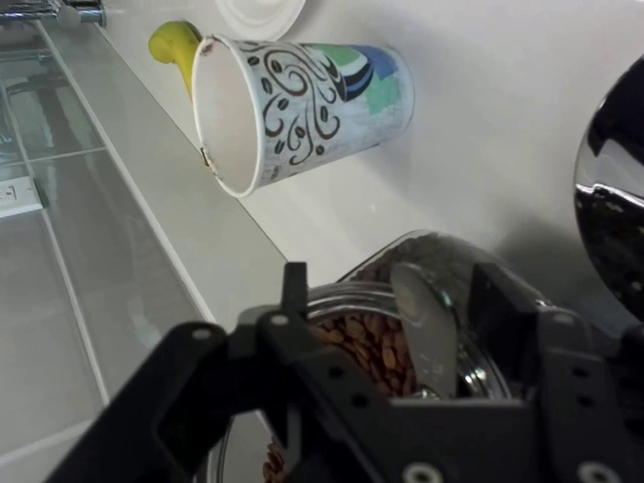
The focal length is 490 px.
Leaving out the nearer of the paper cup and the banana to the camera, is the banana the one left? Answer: yes
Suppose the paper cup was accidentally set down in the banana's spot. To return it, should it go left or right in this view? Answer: right
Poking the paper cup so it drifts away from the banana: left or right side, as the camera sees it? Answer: left
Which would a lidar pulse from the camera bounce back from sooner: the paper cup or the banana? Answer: the paper cup
